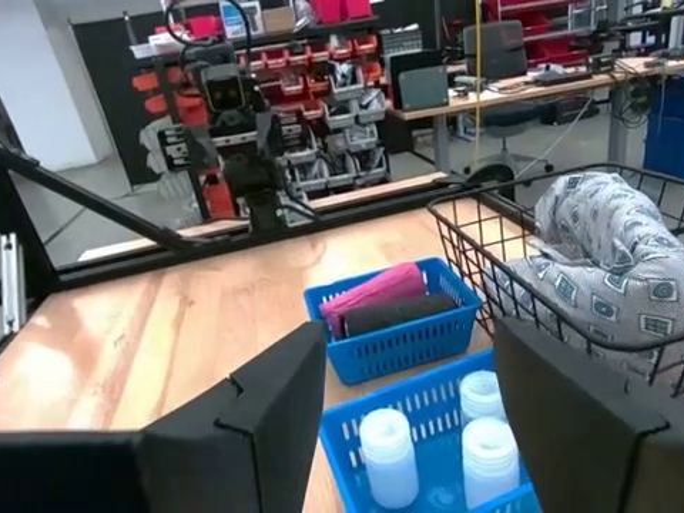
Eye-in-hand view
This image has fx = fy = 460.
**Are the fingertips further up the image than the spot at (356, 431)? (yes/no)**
Yes

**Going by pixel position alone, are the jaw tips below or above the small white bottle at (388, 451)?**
Above

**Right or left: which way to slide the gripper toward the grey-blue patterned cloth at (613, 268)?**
Right

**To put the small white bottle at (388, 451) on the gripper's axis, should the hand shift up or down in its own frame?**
Down

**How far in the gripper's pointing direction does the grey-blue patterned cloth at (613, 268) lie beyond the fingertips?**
~184 mm

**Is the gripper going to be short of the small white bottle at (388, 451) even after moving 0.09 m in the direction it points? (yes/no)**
Yes

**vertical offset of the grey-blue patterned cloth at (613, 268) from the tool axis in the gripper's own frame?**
Down 56 mm

